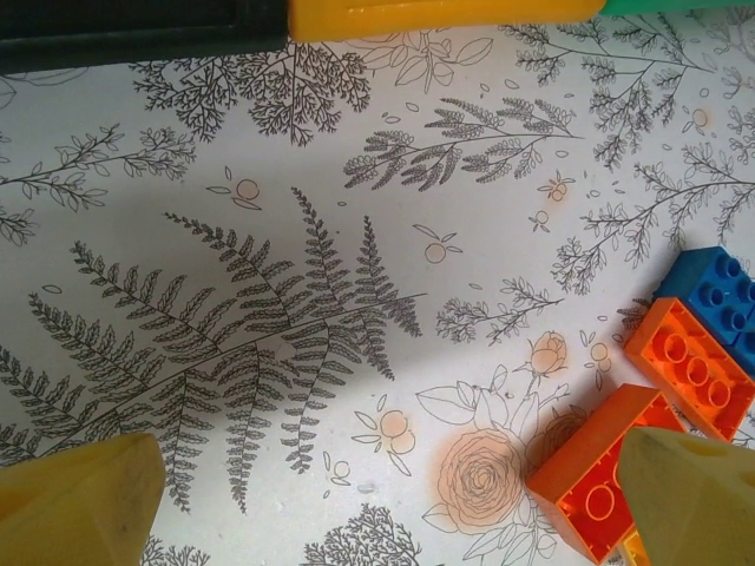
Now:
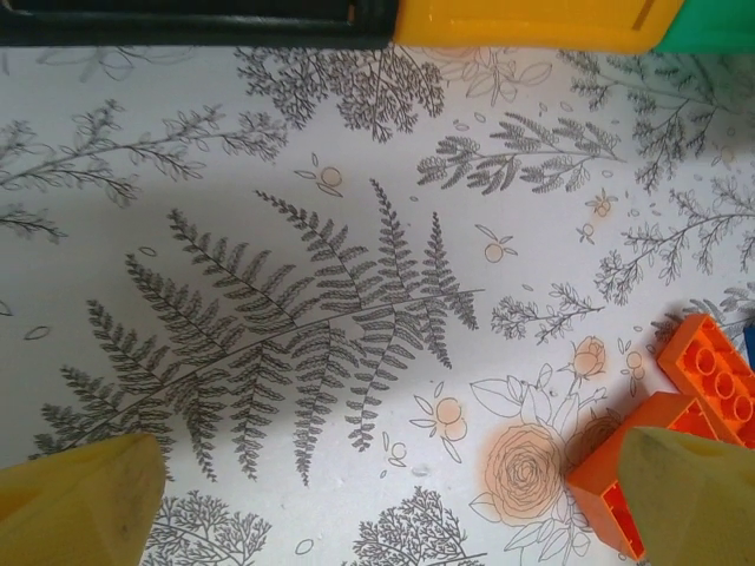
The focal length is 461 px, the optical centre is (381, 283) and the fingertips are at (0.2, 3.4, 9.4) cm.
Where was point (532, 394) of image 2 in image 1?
[486, 398]
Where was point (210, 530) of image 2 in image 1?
out of view
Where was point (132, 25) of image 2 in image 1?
out of view
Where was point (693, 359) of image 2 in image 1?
[661, 347]
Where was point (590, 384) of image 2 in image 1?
[550, 382]
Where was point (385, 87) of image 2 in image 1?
[301, 85]
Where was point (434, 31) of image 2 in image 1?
[335, 23]
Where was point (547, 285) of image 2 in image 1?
[498, 282]
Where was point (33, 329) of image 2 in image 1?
out of view
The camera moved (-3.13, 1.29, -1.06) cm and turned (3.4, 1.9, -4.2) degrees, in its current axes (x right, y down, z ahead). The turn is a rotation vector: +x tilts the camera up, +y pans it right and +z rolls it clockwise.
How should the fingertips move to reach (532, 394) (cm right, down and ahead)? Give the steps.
Match in image 1: (486, 398)
Lens distortion: small
Corrected for the turn = (486, 398) rotated by (-3.4, -1.9, 4.2) degrees = (462, 434)
Parallax in x = 462 - 532 = -70 px
Pixels from centre = 462 - 381 = 81 px
Depth = (focal length * move right - pixels from centre * move ahead) / parallax = (461 * (-3.13) - 81 * (-1.06)) / (-70) = (-1442.93 - (-85.86)) / (-70) = -1357.07 / (-70) = 19.4 cm
Right of the camera = (x - centre x) * depth / focal length = (532 - 381) * 19.4 / 461 = 6.4 cm
Down from the camera = (y - centre y) * depth / focal length = (394 - 283) * 19.4 / 461 = 4.7 cm
Offset = (right, down, depth) - fingertips = (6.4, 4.7, 19.4) - (0.2, 3.4, 9.4) = (6.2, 1.3, 10.0) cm
Would the fingertips close on that exact spot? no
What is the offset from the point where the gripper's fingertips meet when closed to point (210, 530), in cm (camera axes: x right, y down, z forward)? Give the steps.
Match in image 1: out of view, so can't triangulate
Depth ≈ 14.7 cm
Right of the camera = (x - centre x) * depth / focal length = (210 - 381) * 14.7 / 461 = -5.5 cm
Down from the camera = (y - centre y) * depth / focal length = (530 - 283) * 14.7 / 461 = 7.9 cm
Offset = (right, down, depth) - fingertips = (-5.5, 7.9, 14.7) - (0.2, 3.4, 9.4) = (-5.7, 4.5, 5.3) cm
Would the fingertips close on that exact spot? no
